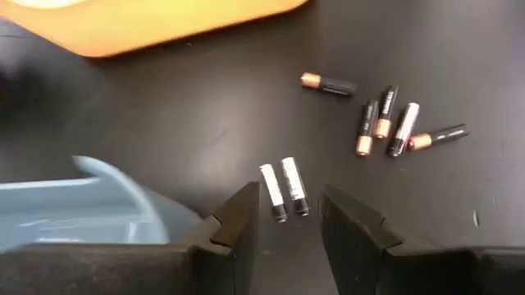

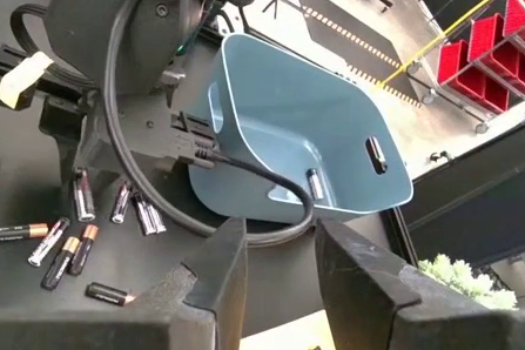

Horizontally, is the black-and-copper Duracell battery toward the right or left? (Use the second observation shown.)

Left.

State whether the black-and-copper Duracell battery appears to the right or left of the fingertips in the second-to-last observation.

Right.

